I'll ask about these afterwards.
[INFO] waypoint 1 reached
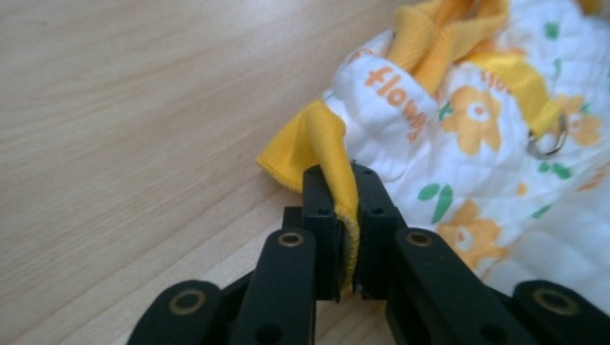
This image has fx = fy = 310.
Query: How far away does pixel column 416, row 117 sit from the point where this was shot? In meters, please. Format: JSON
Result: {"estimate_m": 0.097}
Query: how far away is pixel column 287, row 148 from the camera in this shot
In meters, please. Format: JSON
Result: {"estimate_m": 0.103}
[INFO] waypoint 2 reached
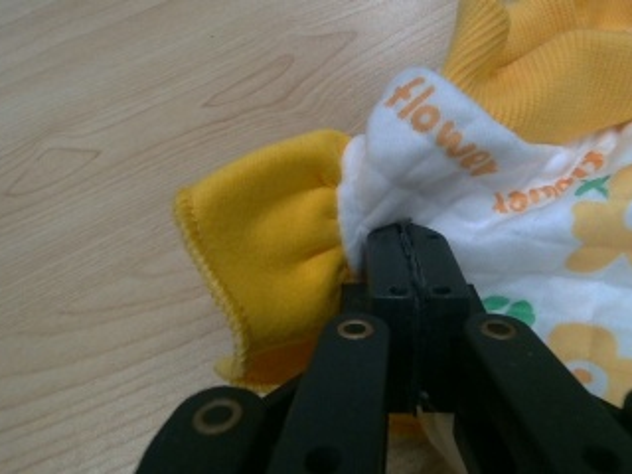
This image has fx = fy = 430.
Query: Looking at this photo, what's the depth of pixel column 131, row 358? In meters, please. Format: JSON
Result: {"estimate_m": 0.117}
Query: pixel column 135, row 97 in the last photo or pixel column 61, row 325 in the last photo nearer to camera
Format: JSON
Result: {"estimate": "pixel column 61, row 325 in the last photo"}
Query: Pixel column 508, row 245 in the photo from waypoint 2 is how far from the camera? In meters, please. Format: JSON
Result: {"estimate_m": 0.092}
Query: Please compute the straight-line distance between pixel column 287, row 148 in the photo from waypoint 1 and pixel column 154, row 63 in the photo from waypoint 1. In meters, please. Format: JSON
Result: {"estimate_m": 0.109}
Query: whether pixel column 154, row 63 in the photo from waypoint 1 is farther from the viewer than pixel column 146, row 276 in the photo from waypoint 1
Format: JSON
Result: {"estimate": true}
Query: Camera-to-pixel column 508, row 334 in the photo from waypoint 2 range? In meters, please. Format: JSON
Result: {"estimate_m": 0.069}
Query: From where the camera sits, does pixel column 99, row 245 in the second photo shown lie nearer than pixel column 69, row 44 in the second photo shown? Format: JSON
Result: {"estimate": true}
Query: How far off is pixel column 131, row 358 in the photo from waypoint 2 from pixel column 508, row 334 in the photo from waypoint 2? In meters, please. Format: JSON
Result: {"estimate_m": 0.095}
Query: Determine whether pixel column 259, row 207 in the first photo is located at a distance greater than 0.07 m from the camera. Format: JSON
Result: {"estimate": true}
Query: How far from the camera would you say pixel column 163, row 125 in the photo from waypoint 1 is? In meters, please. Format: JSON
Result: {"estimate_m": 0.148}
